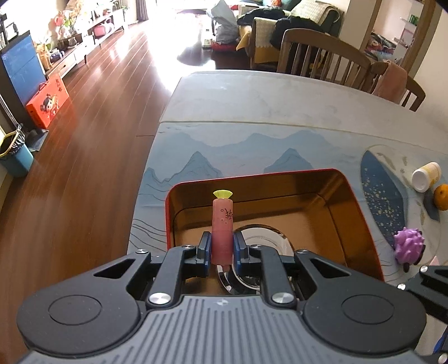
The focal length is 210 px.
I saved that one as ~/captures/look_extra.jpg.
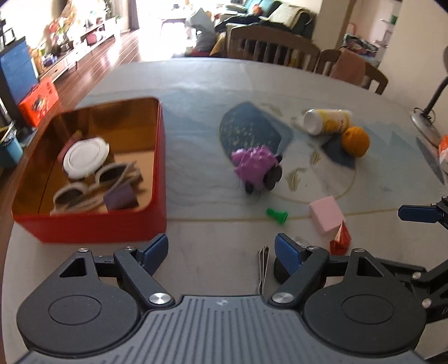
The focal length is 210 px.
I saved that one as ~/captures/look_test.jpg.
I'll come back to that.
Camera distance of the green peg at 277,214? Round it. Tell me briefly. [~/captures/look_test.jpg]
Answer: It's about 23 cm away.
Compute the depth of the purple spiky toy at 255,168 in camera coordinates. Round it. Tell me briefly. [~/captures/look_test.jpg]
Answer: Its depth is about 23 cm.
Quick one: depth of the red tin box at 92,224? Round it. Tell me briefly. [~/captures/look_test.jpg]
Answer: Approximately 17 cm.
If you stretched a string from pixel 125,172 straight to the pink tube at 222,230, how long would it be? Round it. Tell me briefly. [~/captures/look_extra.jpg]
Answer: 115 cm
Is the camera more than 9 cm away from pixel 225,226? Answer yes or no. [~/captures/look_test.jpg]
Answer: Yes.
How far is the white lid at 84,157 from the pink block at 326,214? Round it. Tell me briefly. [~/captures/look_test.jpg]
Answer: My estimate is 32 cm.
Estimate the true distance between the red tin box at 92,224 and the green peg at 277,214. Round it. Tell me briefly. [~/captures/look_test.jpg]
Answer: Just about 20 cm.
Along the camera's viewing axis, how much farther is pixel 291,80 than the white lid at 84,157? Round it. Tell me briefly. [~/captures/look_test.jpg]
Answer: 24 cm, approximately.
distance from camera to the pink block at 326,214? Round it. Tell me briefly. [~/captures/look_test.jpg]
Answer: That's 23 cm.
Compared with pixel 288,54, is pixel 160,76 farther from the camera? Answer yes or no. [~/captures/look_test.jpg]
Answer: No.
